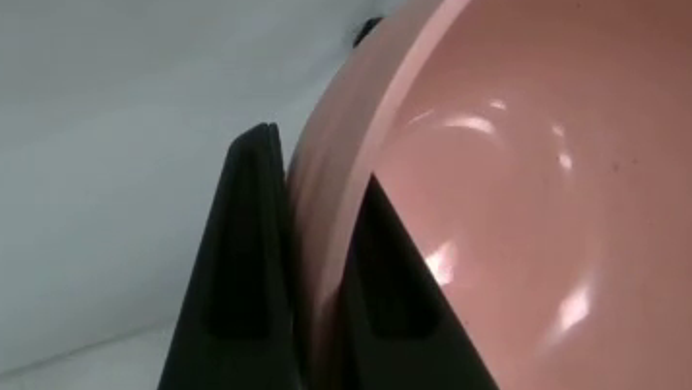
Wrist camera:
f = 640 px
- What's the straight distance from the point at 493,107 over to the point at 516,8?
(a) 3.1 cm
(b) 5.0 cm
- a
- What's the straight distance from the point at 396,313 over to the point at 516,109?
(a) 31.9 cm
(b) 9.4 cm
(c) 58.9 cm
(d) 17.3 cm
- b
- What's the straight distance from the point at 369,359 over to the point at 396,177?
(a) 13.8 cm
(b) 8.5 cm
- b
- Would you say the point at 493,107 is behind the point at 369,359, depth-wise, from the camera's view?
(a) Yes
(b) No
- a
- The point at 396,177 — depth?
(a) 8.0 cm
(b) 15.7 cm
- b
- the depth at the point at 516,8?
(a) 6.3 cm
(b) 13.7 cm
(c) 29.7 cm
(d) 2.9 cm
- b
